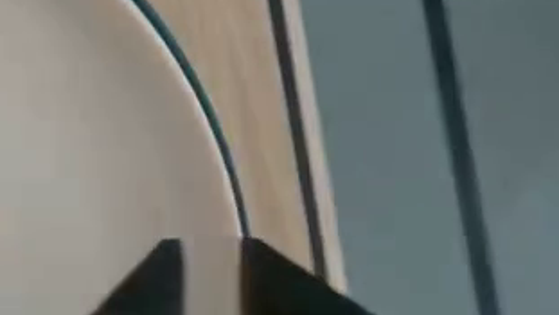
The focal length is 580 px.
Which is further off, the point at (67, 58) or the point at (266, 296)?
The point at (67, 58).
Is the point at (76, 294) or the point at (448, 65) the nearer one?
The point at (76, 294).
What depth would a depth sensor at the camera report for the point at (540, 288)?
Around 1.49 m.
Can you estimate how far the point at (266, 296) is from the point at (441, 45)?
Around 1.35 m.
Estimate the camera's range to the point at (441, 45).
Around 1.36 m.
